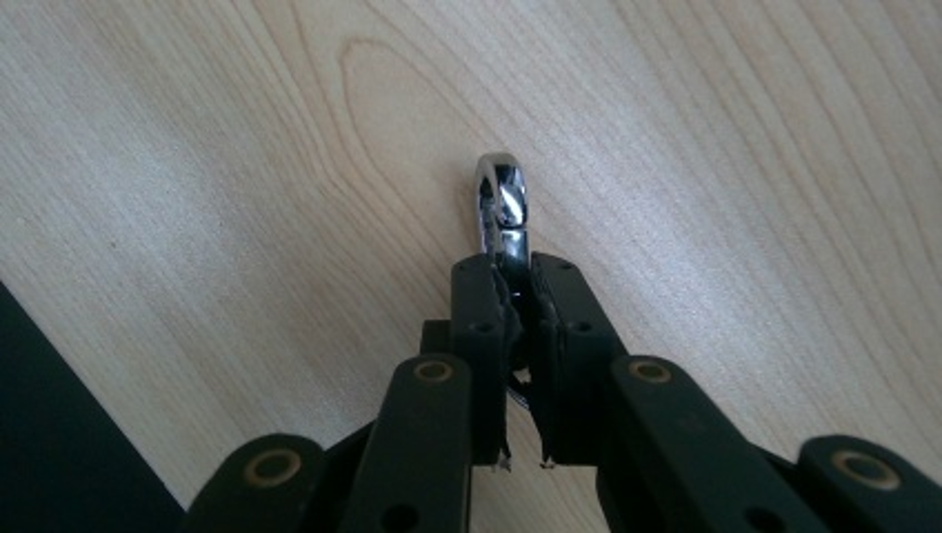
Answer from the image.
Length of the silver carabiner clip located at 500,185, in cm? A rough figure will do. Answer: 2 cm
